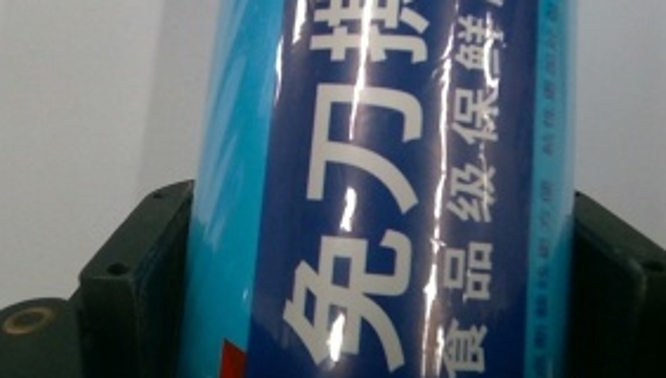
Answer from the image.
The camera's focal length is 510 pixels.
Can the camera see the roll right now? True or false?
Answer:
True.
